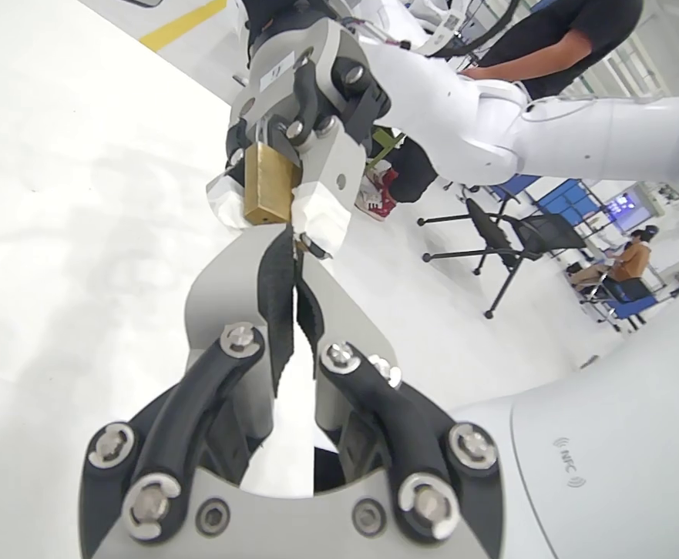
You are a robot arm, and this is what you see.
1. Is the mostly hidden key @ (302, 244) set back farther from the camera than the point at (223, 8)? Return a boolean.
False
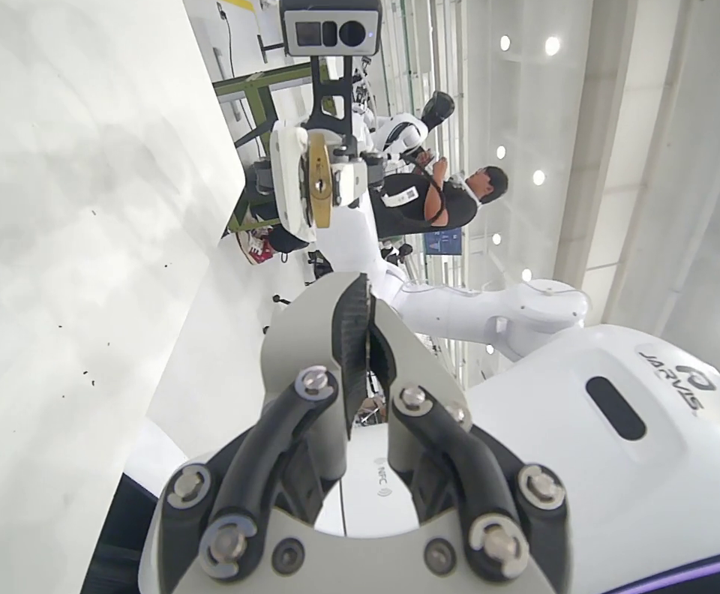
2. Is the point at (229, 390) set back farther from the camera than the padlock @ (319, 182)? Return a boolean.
True
